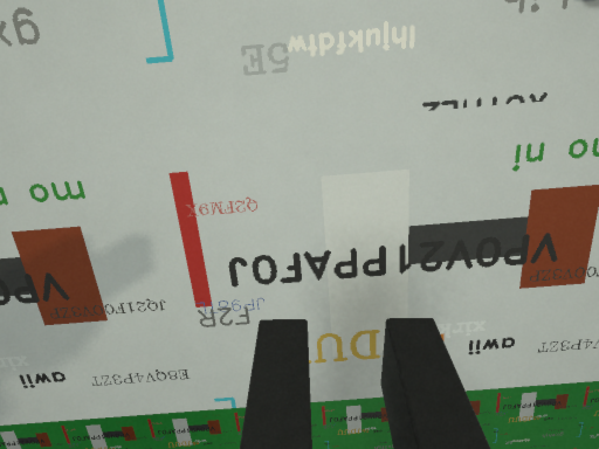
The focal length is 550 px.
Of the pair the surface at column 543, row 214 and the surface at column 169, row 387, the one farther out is the surface at column 169, row 387.
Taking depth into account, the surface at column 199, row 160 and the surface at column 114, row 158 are 3.9 centimeters apart.
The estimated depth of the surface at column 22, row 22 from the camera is 22.3 centimeters.
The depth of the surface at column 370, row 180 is 25.8 centimeters.
